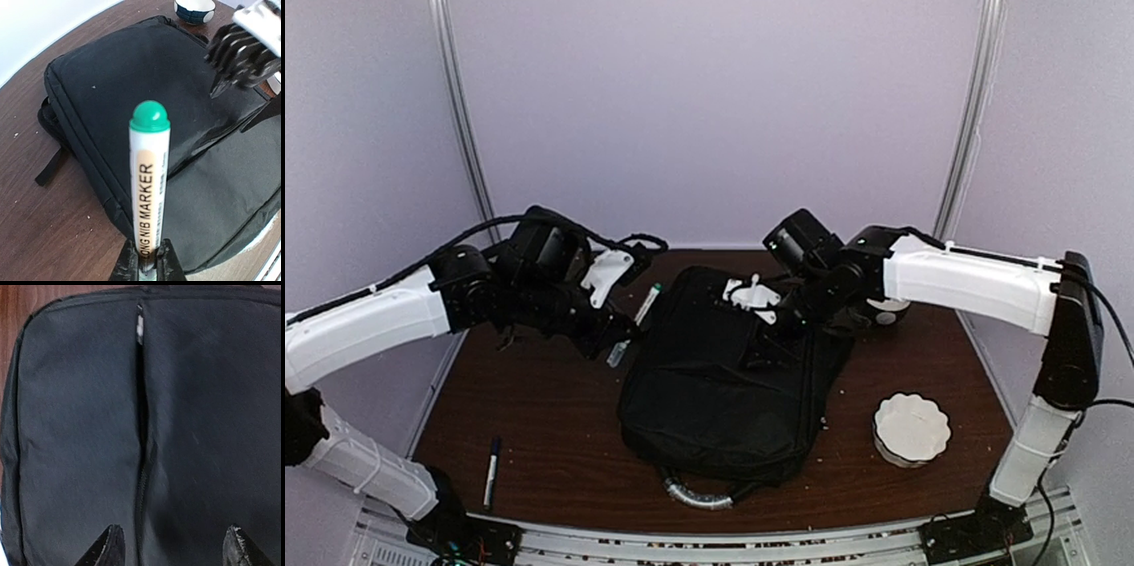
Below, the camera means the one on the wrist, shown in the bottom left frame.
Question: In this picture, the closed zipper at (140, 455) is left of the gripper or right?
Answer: left

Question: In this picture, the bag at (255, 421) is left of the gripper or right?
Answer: right

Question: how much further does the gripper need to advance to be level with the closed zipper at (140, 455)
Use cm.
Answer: 5.5

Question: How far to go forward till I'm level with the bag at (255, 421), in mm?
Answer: 65

